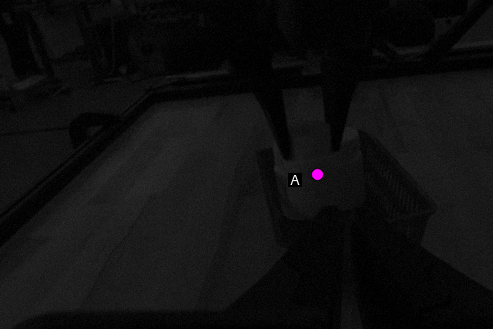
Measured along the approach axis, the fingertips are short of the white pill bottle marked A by 20.7 centimetres.
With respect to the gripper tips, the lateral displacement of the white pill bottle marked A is 0.3 centimetres left.
